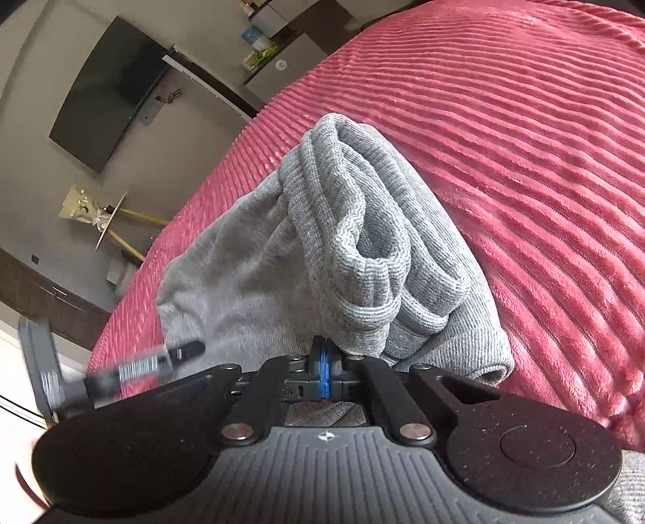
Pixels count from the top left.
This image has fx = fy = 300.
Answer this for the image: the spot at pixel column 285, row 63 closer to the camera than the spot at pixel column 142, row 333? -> no
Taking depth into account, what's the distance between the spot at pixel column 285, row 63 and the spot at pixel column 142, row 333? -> 141 centimeters
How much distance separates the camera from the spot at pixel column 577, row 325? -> 10 centimeters
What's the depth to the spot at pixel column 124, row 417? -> 5 centimeters
